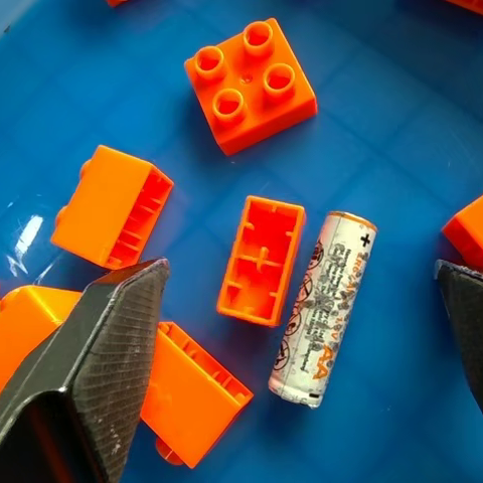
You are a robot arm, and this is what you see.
Tell me how far it is between the battery at 325,306 and the upturned orange brick at 261,261.

roughly 2.1cm

How wide does the battery at 325,306 measure?

roughly 1.3cm

Figure out the length of the battery at 325,306.

roughly 4.7cm

